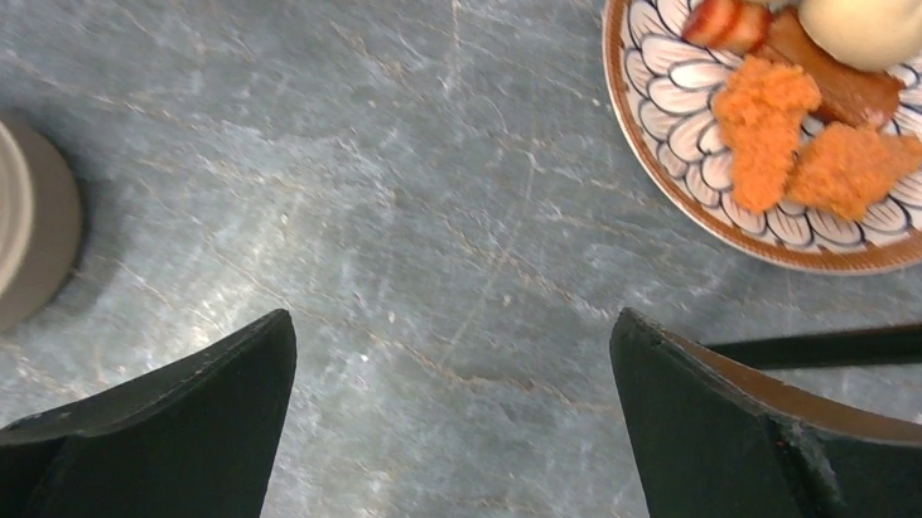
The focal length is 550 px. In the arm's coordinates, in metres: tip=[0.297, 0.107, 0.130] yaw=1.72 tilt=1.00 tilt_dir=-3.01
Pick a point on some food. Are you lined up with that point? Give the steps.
Food: at (872, 6)
Going straight down, the gripper lands at: (451, 319)
Gap right in the image: about 0.181 m
Gap up in the image: about 0.133 m
Image right, in the arm's axes = (cos(yaw), sin(yaw)) = (cos(1.72), sin(1.72)) = (-0.149, 0.989)
Image up, in the arm's axes = (-sin(yaw), cos(yaw)) = (-0.989, -0.149)
Move = gap right * image right + gap up * image up = 0.181 * (-0.149, 0.989) + 0.133 * (-0.989, -0.149) = (-0.159, 0.159) m
Goal = tip + move = (0.297, 0.107) + (-0.159, 0.159) = (0.138, 0.266) m
Distance to move = sqrt((-0.159)^2 + 0.159^2) = 0.225 m
Lined up (within 0.02 m)? 0.225 >= 0.02, so no
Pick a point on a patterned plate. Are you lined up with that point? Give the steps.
Patterned plate: at (667, 73)
Going straight down, the gripper lands at: (451, 319)
Gap right in the image: about 0.108 m
Gap up in the image: about 0.121 m
Image right, in the arm's axes = (cos(yaw), sin(yaw)) = (cos(1.72), sin(1.72)) = (-0.149, 0.989)
Image up, in the arm's axes = (-sin(yaw), cos(yaw)) = (-0.989, -0.149)
Move = gap right * image right + gap up * image up = 0.108 * (-0.149, 0.989) + 0.121 * (-0.989, -0.149) = (-0.136, 0.089) m
Goal = tip + move = (0.297, 0.107) + (-0.136, 0.089) = (0.161, 0.196) m
Distance to move = sqrt((-0.136)^2 + 0.089^2) = 0.163 m
Lined up (within 0.02 m)? 0.163 >= 0.02, so no
